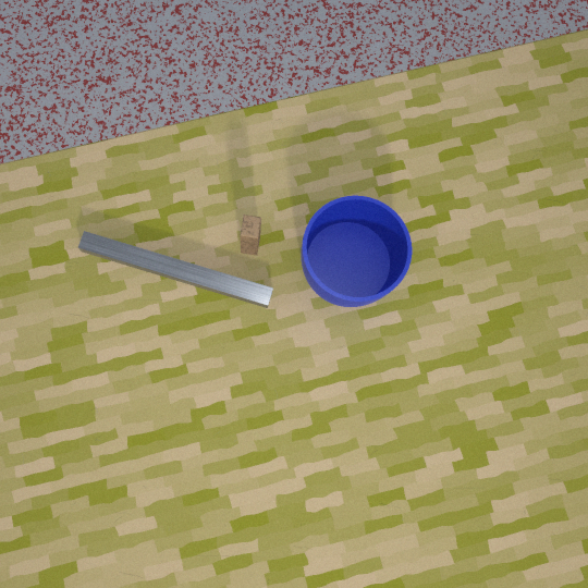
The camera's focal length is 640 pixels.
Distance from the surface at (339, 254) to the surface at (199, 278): 11 centimeters
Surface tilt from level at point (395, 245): 84 degrees
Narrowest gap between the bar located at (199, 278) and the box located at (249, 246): 2 centimeters
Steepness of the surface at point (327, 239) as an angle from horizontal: 0 degrees
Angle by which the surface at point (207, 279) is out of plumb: 89 degrees
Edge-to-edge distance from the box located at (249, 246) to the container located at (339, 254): 3 centimeters
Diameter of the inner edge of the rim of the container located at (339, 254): 7 centimeters
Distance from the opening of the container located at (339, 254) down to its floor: 4 centimeters
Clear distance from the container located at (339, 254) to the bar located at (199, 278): 3 centimeters
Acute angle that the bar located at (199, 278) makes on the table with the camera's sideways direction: 16 degrees
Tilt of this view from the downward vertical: 12 degrees
